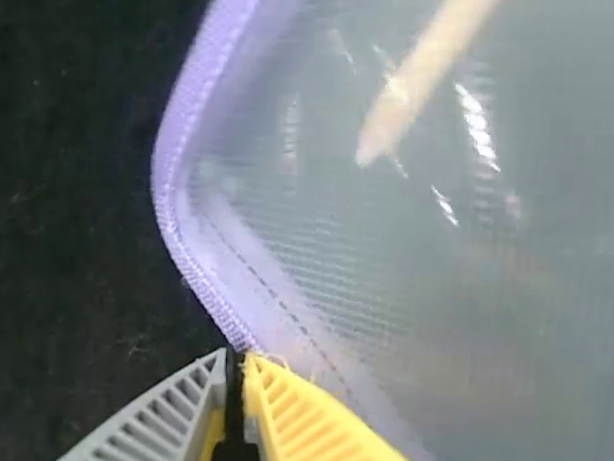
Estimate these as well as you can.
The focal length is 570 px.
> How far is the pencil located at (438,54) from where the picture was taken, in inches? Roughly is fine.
6 inches
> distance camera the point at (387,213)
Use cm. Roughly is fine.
15 centimetres
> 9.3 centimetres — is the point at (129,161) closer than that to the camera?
No
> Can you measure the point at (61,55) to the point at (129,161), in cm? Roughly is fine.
3 centimetres
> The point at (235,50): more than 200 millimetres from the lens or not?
No
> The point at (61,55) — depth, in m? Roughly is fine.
0.14 metres
